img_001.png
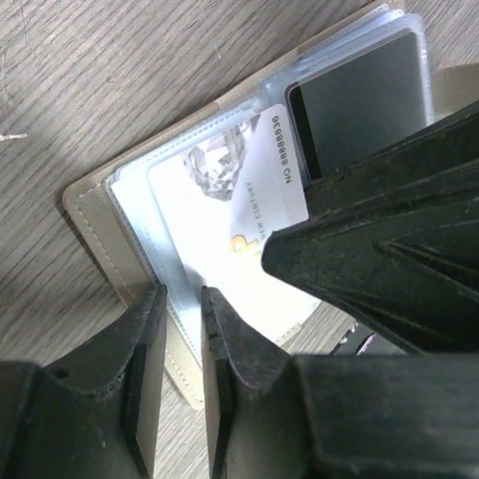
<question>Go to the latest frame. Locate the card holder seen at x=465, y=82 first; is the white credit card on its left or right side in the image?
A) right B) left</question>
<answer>B) left</answer>
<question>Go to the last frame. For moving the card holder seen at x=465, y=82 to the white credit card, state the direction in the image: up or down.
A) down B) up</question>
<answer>A) down</answer>
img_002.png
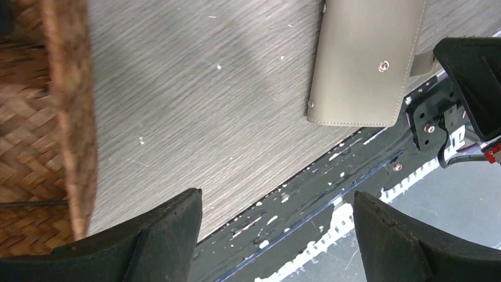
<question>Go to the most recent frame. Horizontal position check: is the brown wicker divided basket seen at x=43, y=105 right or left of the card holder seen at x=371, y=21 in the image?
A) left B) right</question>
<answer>A) left</answer>
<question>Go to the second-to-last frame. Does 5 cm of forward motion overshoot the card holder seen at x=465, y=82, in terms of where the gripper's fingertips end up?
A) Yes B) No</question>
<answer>B) No</answer>
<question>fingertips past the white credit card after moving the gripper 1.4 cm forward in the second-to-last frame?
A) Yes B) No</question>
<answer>B) No</answer>
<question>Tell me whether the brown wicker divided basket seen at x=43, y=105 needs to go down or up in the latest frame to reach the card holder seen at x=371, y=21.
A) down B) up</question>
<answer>B) up</answer>
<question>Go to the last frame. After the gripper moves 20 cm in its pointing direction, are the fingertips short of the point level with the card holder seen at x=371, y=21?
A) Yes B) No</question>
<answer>B) No</answer>
